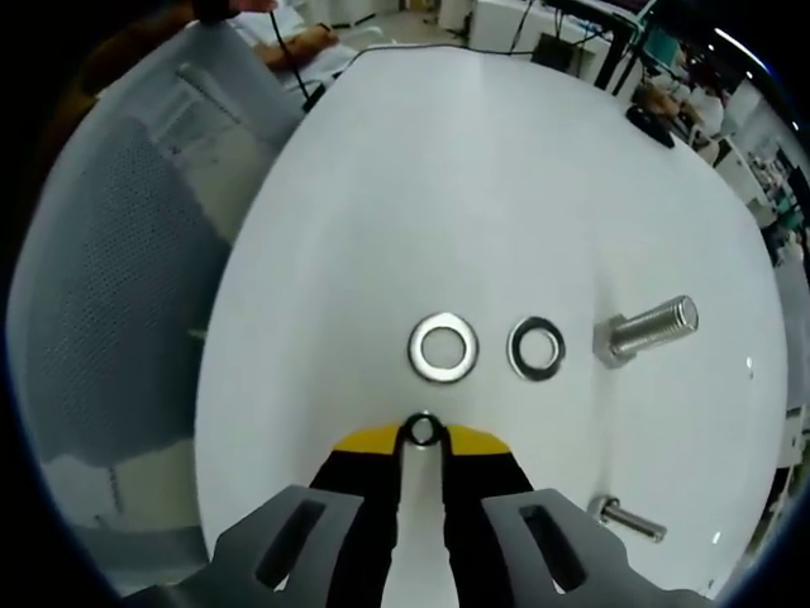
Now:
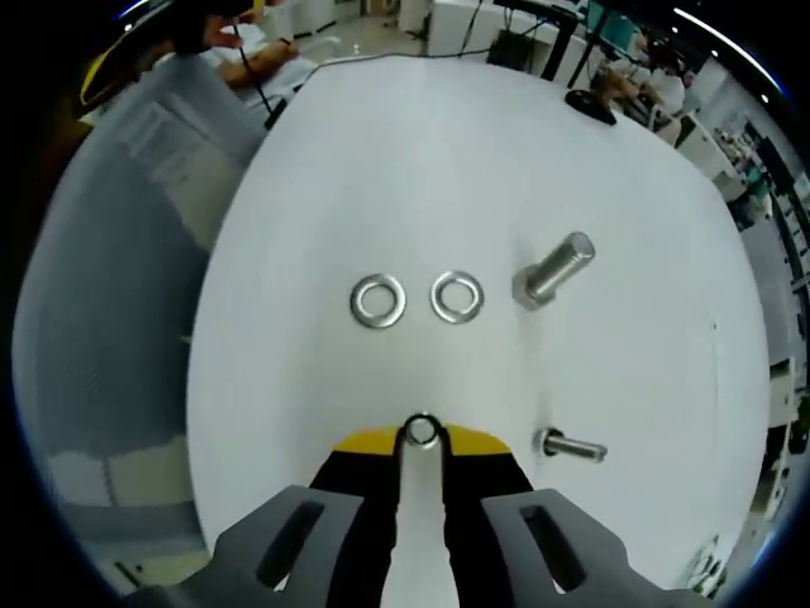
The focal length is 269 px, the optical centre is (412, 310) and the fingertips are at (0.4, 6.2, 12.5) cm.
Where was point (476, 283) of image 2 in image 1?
[556, 332]
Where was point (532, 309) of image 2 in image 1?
[611, 367]
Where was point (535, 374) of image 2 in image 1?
[604, 439]
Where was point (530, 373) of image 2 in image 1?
[600, 438]
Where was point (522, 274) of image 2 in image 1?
[605, 326]
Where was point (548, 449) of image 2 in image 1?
[605, 518]
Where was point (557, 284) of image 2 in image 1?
[646, 345]
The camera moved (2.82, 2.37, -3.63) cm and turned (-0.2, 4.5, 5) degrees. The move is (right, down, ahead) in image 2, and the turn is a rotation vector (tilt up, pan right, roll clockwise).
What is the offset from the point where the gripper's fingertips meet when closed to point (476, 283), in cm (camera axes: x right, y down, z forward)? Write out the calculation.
Match in image 1: (556, 332)
Lens distortion: too large to triangulate
Estimated depth ≈ 17.8 cm
Right of the camera = (x − centre x) × depth / focal length = (476 − 412) × 17.8 / 269 = 4.2 cm
Down from the camera = (y − centre y) × depth / focal length = (283 − 310) × 17.8 / 269 = -1.8 cm
Offset = (right, down, depth) − fingertips = (4.2, -1.8, 17.8) − (0.4, 6.2, 12.5) = (3.8, -8.0, 5.3) cm
Is that point where the fingertips would close? no
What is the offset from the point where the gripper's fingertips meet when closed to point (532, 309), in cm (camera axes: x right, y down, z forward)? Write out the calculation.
Match in image 1: (611, 367)
Lens distortion: too large to triangulate
Estimated depth ≈ 17.5 cm
Right of the camera ≈ 8.3 cm
Down from the camera ≈ -0.1 cm
Offset = (right, down, depth) − fingertips = (8.3, -0.1, 17.5) − (0.4, 6.2, 12.5) = (7.9, -6.3, 5.0) cm
Is that point where the fingertips would close? no
